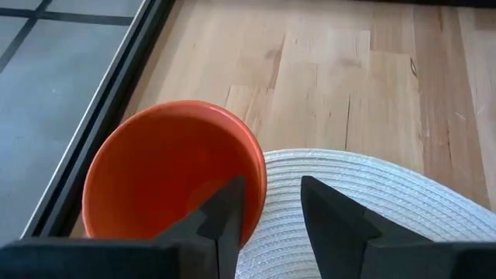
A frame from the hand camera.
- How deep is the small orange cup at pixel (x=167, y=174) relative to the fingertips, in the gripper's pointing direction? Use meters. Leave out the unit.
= 0.03
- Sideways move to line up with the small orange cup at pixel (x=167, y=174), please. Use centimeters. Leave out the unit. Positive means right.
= -6
